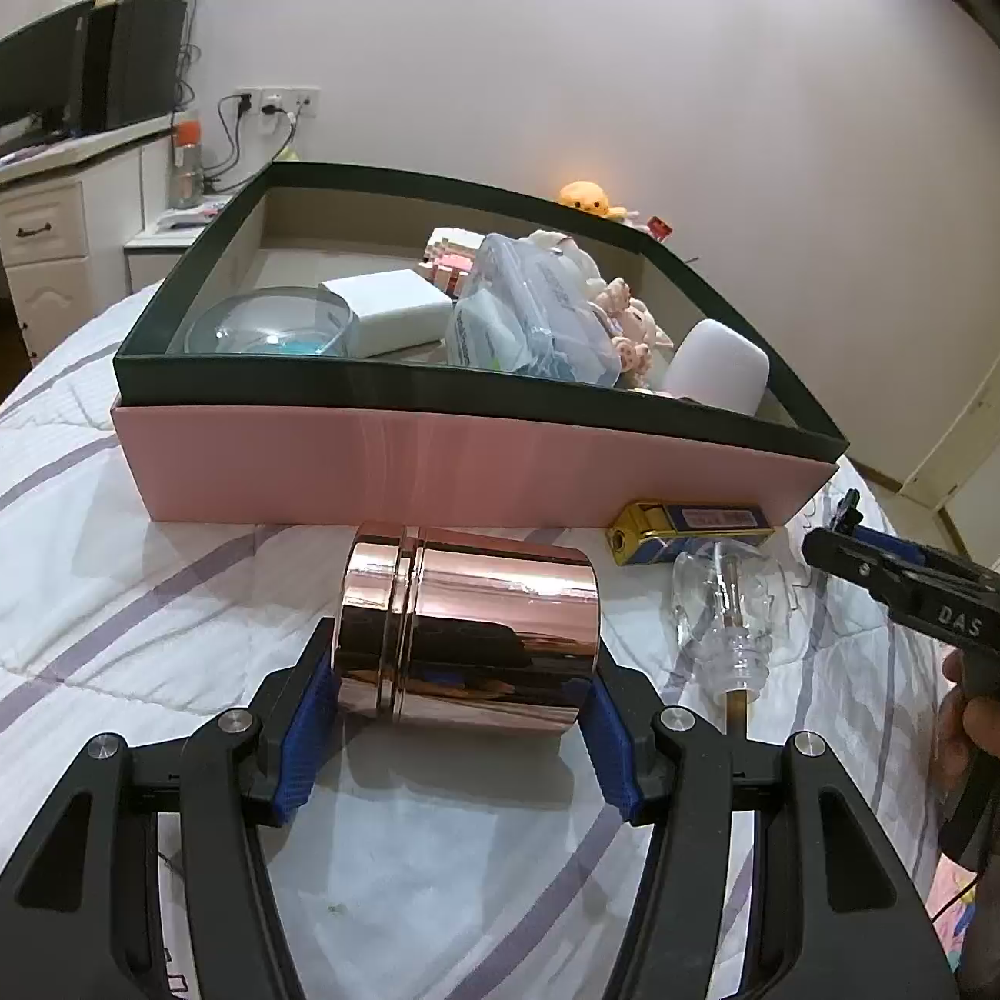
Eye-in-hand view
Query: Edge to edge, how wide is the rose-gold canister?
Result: 52mm
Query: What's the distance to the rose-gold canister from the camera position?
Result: 89mm
